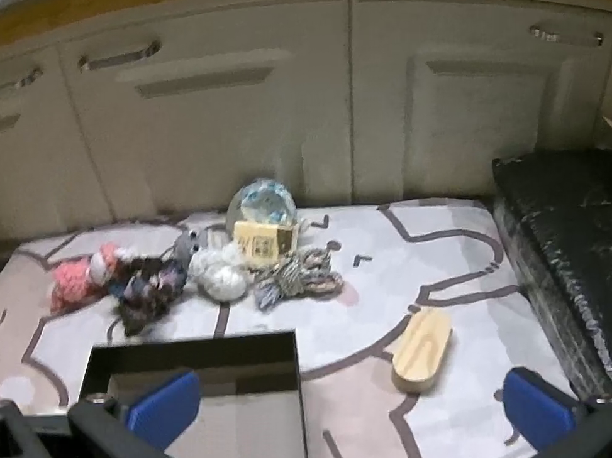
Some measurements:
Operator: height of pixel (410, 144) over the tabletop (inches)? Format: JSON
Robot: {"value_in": 3.6}
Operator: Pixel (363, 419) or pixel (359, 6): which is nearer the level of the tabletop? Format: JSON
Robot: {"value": "pixel (363, 419)"}
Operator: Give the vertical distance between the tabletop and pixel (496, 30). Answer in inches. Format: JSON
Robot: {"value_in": 9.7}
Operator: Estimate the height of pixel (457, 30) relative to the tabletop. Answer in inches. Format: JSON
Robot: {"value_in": 9.6}
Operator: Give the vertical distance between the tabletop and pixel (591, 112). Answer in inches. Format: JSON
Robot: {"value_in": 5.5}
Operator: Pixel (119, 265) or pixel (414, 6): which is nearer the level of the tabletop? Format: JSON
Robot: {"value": "pixel (119, 265)"}
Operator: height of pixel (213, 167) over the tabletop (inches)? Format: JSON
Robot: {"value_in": 3.1}
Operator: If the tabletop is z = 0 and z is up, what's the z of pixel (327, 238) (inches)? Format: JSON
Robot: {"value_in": 0.0}
